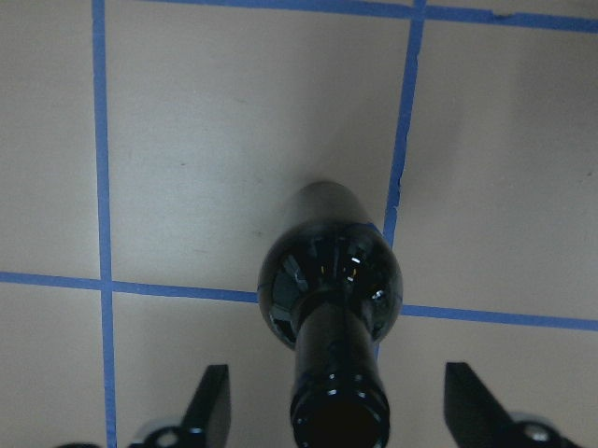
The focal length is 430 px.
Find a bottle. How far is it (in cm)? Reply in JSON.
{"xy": [331, 285], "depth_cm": 18.7}
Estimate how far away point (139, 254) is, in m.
0.38
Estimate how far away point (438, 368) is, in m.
0.39
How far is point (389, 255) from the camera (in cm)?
21.1
